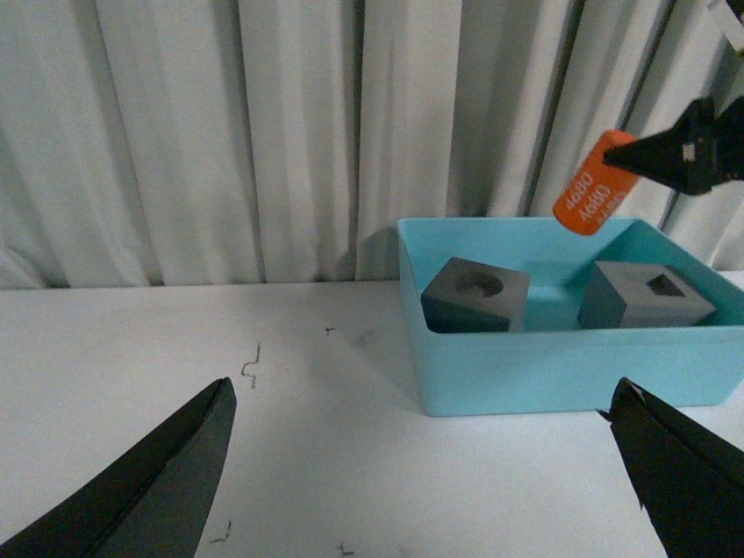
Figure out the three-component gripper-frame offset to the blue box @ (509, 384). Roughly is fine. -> right by 0.11 meters, then down by 0.21 meters, then forward by 0.23 meters
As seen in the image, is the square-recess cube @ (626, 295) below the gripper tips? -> no
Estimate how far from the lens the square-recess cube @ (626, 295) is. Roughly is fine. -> 0.46 meters
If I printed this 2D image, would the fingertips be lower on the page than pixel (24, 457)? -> no
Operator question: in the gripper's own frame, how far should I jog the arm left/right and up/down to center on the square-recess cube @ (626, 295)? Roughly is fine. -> right by 0.24 meters, then down by 0.17 meters
